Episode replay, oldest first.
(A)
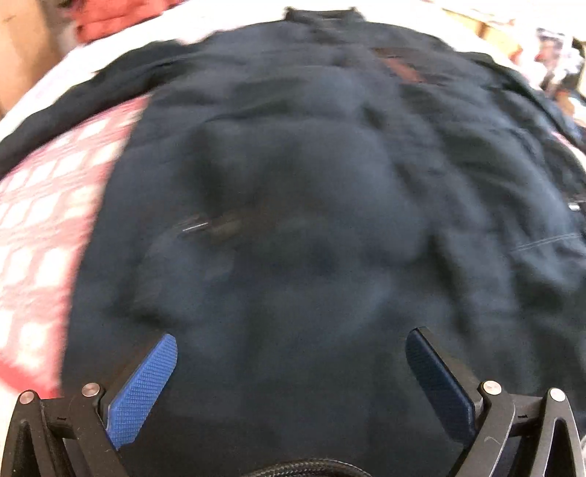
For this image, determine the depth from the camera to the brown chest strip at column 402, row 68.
24.5 cm.
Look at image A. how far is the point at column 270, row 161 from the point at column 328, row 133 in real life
5.5 cm.
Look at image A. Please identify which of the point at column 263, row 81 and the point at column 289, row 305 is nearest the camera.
The point at column 289, row 305.
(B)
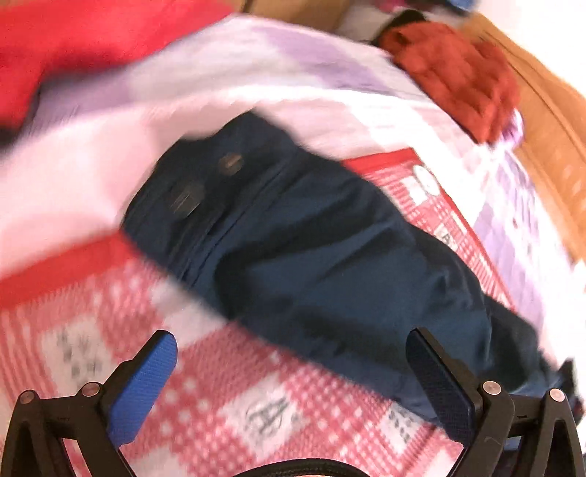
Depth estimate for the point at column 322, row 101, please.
25.4 cm.
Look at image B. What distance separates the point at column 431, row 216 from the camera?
24.4 cm.
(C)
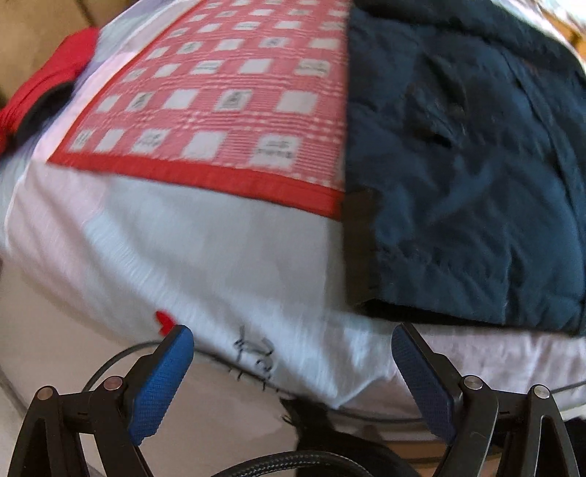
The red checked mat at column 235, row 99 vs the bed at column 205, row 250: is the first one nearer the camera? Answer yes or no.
No.
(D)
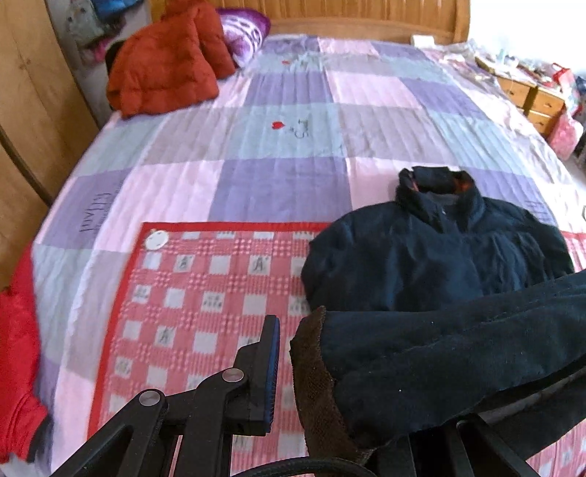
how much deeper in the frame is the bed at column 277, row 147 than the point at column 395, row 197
10.4 cm.
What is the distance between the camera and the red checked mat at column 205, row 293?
35.4 cm.
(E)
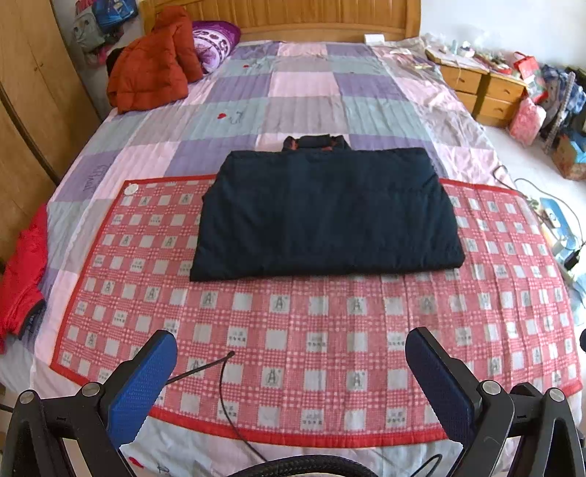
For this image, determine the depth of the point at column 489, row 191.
50.1 cm.
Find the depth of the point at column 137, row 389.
6.0 cm.
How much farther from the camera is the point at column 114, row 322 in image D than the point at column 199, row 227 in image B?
19.5 cm.
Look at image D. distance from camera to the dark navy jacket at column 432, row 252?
34.8 cm.
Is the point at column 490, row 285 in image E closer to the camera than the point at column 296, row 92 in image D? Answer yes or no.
Yes.
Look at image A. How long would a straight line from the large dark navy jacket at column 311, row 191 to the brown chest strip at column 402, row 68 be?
28.6 cm.
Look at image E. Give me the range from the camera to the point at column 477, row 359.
30.5 cm.
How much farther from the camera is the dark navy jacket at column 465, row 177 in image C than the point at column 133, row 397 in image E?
9.0 cm.
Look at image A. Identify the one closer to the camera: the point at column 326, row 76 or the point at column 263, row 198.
The point at column 263, row 198.
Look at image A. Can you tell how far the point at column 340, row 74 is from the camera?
21.9 cm.
